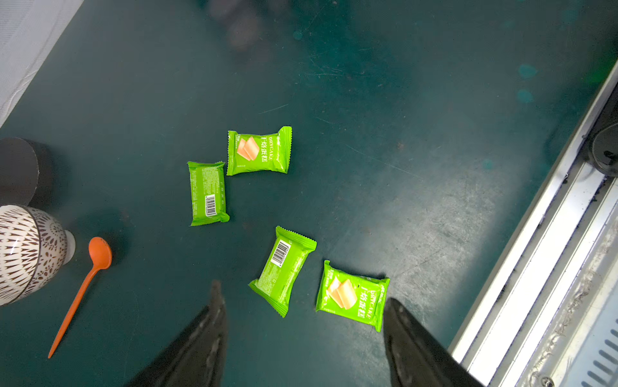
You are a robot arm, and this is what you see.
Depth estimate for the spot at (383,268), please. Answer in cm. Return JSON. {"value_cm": 24.6}
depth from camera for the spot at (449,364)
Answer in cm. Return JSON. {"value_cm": 6.3}
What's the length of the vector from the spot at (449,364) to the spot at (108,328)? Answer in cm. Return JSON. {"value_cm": 40.6}
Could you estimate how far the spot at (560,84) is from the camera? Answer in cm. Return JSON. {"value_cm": 23.9}
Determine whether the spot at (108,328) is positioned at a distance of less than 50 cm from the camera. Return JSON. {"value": true}
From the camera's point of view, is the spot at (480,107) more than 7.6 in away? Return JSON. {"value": true}
